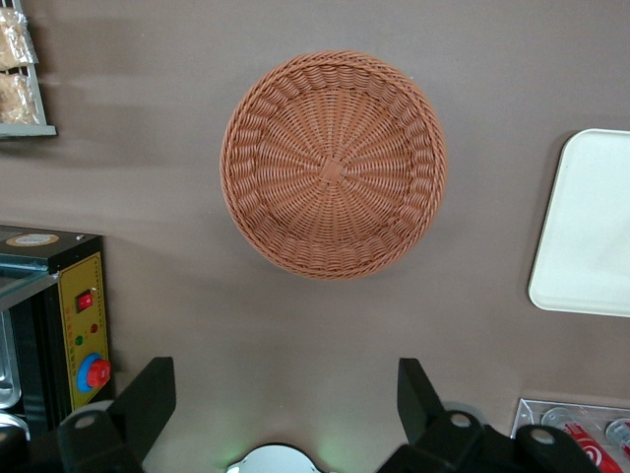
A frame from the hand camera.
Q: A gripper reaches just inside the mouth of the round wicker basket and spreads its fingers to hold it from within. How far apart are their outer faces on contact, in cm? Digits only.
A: 27.3
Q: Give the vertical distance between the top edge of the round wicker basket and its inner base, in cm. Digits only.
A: 4.8
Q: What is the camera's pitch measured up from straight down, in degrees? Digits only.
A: 16
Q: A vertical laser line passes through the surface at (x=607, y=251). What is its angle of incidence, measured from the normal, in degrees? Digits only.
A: 0
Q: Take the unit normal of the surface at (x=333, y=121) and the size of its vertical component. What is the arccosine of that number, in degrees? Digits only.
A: 3
